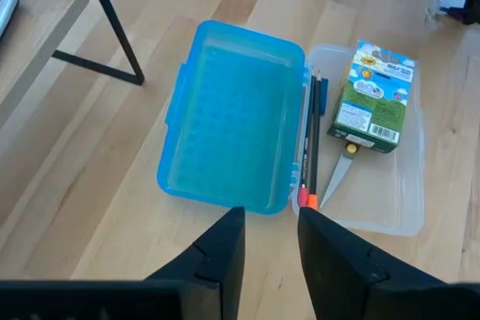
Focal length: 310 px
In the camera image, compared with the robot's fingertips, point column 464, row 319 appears lower.
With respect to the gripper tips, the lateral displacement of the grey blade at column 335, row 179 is 94 mm right.
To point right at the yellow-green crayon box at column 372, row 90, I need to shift 135 mm right and 26 mm up.
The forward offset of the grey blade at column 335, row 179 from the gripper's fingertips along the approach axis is 228 mm.
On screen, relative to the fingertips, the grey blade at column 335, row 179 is higher.
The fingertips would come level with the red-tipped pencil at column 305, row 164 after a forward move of 229 mm.
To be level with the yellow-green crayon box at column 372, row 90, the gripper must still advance 258 mm.
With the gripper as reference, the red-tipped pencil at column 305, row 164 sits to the right.
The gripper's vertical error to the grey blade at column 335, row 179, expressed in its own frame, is 71 mm down.
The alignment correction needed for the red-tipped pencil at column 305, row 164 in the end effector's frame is 58 mm right and 53 mm down.
